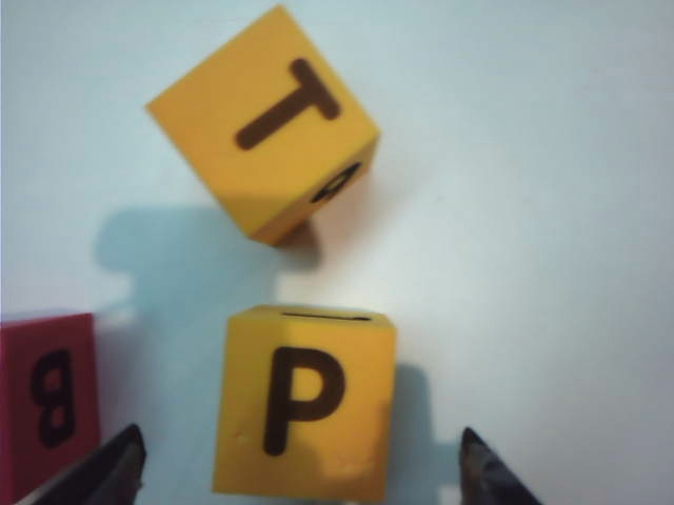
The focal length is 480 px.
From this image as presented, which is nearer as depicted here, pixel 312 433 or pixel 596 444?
pixel 312 433

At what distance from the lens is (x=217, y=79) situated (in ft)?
0.460

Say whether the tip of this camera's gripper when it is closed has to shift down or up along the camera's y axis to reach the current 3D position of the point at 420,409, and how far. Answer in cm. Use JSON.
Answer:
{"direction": "down", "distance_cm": 2.3}

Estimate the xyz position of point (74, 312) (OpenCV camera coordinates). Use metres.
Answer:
(-0.106, 0.023, 0.188)

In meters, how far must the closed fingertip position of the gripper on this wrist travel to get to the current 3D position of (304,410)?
0.037

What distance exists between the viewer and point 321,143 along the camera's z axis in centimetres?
14.0

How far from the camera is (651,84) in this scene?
191 mm

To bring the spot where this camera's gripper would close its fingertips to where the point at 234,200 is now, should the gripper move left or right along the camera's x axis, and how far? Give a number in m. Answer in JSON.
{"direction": "left", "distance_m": 0.023}

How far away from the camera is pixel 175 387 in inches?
7.38

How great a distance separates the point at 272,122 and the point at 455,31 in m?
0.097

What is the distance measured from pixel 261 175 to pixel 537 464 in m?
0.152

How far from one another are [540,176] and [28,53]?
210 mm

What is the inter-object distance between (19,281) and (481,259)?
0.182m

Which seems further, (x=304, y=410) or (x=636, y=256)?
(x=636, y=256)

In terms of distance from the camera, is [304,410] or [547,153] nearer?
[304,410]

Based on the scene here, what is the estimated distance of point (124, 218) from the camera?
189mm

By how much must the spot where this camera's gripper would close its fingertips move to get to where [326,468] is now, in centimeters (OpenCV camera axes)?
(0.4, 2.1, 3.6)

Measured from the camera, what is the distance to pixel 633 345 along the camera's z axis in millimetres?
188

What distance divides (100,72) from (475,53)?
14.9 cm

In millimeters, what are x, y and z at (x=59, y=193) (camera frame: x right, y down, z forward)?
(-113, -24, 190)

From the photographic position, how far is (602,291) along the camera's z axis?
189 mm

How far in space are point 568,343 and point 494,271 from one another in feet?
0.131

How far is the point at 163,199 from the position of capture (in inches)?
7.46

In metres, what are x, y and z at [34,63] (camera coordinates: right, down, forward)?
(-0.124, -0.076, 0.191)

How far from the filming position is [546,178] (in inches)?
7.48
